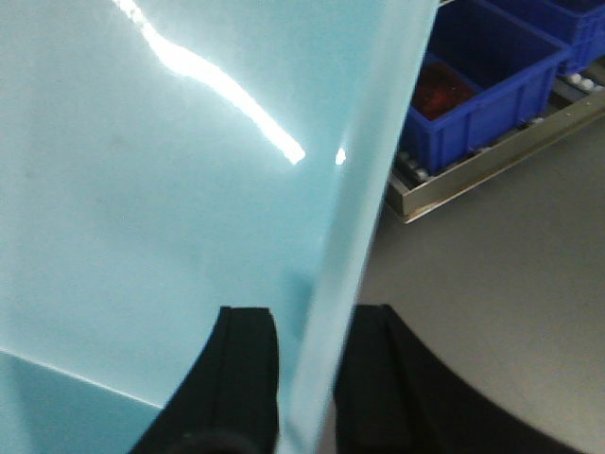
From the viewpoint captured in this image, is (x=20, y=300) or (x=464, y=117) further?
(x=464, y=117)

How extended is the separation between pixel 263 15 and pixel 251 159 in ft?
0.202

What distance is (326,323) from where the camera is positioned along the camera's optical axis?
105 mm

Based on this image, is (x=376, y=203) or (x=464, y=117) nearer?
(x=376, y=203)

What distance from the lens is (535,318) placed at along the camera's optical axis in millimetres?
1150

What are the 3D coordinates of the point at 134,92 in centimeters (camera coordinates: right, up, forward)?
(-7.2, 5.1, 20.0)

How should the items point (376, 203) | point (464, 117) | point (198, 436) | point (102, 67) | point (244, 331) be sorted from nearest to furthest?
point (198, 436) < point (244, 331) < point (376, 203) < point (102, 67) < point (464, 117)

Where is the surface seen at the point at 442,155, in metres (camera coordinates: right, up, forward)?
(0.354, 0.142, 1.176)

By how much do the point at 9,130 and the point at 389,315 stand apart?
19.0cm

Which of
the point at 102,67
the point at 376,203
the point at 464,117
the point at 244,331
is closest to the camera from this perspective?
the point at 244,331

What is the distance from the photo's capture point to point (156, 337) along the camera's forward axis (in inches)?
8.83

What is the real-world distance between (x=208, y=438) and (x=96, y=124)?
169mm

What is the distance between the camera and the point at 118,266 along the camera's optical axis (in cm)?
21.2

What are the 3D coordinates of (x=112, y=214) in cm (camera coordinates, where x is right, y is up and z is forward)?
(-8.5, -0.1, 21.0)

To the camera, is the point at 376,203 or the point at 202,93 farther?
the point at 202,93

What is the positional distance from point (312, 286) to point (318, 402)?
11.5cm

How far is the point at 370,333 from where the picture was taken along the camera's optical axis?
3.81 inches

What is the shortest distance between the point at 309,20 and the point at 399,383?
0.546 feet

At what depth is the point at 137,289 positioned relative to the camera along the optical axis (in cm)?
21.5

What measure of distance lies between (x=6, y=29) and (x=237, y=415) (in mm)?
191

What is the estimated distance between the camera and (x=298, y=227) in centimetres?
22.1

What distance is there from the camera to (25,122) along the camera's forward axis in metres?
0.207

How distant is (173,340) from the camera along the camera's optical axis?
0.225 meters
